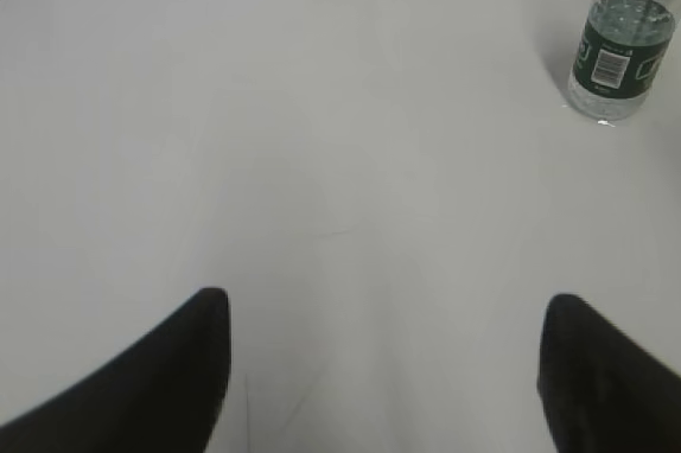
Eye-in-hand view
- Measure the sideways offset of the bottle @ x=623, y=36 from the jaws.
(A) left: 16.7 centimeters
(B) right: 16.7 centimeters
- B
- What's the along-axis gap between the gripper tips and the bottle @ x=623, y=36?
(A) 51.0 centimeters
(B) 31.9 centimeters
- B
